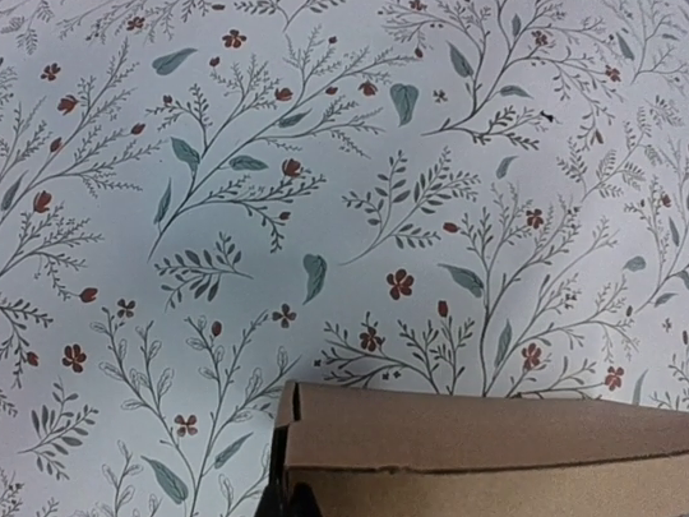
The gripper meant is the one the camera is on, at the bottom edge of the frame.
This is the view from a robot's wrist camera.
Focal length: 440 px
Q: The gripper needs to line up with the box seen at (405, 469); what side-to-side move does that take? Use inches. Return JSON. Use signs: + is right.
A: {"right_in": 1.0}
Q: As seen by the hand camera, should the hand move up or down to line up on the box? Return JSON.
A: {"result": "up"}
